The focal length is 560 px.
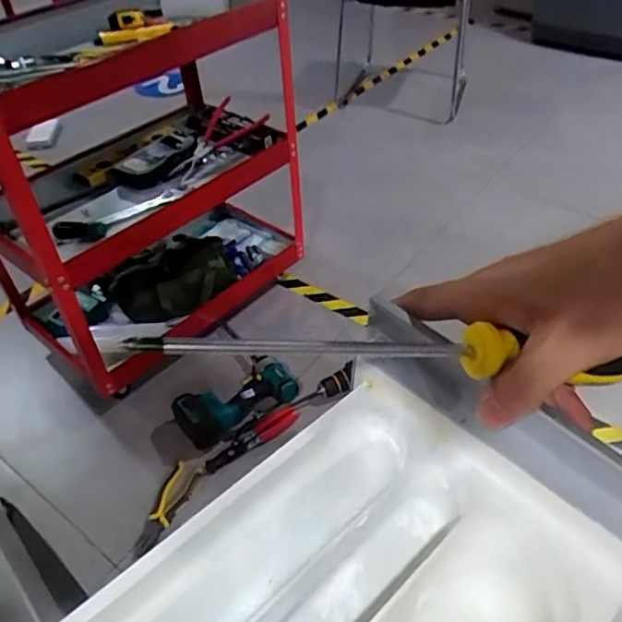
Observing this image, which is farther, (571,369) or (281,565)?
(281,565)

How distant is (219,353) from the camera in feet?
4.64

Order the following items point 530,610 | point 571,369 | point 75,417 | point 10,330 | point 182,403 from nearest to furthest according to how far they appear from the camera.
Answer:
point 571,369, point 530,610, point 182,403, point 75,417, point 10,330

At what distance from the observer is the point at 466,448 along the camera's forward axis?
0.914ft

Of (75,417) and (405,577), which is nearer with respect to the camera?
(405,577)

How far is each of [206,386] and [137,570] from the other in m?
1.18

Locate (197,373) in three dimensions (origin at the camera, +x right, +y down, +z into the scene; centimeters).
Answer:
(-28.3, 15.4, 139.0)

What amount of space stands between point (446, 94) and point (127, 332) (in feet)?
5.73

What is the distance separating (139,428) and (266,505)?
3.489 ft

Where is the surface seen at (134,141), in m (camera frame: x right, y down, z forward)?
(-0.436, -0.418, 1.383)

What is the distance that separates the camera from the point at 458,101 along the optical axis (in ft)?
6.67

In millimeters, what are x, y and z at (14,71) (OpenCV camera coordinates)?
(-443, -358, 837)

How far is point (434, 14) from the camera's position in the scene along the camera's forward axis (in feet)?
7.54

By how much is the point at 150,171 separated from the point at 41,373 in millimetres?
563

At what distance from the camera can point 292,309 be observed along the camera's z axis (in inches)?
62.14

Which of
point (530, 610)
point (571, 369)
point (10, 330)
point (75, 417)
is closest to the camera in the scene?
point (571, 369)

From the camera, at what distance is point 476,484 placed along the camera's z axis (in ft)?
0.89

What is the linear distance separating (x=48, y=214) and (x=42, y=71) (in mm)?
394

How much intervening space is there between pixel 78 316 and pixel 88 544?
1.362ft

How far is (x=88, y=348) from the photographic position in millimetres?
1111

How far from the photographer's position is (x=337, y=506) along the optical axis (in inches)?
11.39

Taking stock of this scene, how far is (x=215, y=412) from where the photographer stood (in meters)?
1.15

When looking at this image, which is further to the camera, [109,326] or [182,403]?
[109,326]
